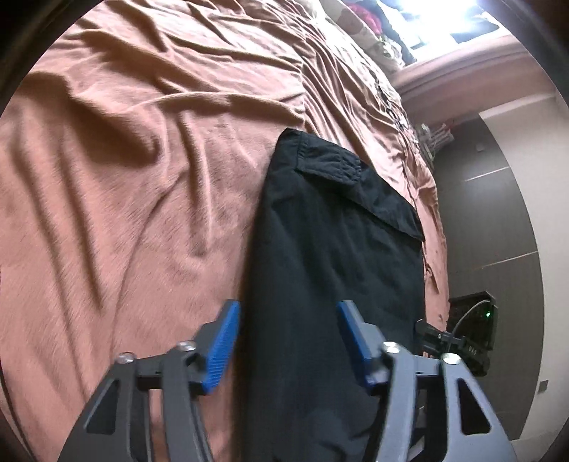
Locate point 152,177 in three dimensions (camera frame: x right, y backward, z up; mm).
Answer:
(-80, -108, 40)

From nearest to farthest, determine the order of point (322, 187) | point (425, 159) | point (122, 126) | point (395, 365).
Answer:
point (395, 365) < point (122, 126) < point (322, 187) < point (425, 159)

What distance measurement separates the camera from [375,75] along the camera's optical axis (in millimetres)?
613

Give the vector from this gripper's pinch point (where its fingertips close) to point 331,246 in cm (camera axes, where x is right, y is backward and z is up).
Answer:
(3.2, -2.5, 3.3)

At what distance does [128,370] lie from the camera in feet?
0.174

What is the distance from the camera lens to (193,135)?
5.22 inches

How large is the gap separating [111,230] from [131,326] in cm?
5.0

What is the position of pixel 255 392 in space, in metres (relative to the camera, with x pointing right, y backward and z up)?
(-0.018, -0.104, -0.086)

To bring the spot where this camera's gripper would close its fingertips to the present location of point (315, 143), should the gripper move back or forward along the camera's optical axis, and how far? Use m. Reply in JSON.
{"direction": "forward", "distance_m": 0.042}

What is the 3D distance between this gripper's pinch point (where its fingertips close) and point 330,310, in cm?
3.4

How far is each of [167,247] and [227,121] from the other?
0.392 feet

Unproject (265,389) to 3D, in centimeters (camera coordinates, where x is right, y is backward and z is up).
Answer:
(-1.2, -10.4, -8.3)

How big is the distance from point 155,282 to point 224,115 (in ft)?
0.473

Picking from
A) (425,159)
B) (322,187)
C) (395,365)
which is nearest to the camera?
(395,365)

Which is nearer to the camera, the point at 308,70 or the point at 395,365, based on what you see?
the point at 395,365

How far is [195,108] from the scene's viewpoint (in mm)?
137

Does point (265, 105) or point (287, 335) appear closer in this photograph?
point (287, 335)

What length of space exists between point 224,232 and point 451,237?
5.655 feet

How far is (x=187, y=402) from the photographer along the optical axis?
46 millimetres

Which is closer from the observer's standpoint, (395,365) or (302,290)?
(395,365)

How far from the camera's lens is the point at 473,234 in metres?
1.160

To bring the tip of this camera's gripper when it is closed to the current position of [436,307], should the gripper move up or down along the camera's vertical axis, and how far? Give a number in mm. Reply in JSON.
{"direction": "down", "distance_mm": 146}

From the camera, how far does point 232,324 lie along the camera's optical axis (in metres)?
0.097

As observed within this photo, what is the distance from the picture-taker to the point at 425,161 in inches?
54.08

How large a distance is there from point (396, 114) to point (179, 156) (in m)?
0.884

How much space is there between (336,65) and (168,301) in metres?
0.537

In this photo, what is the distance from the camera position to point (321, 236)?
15.2 centimetres
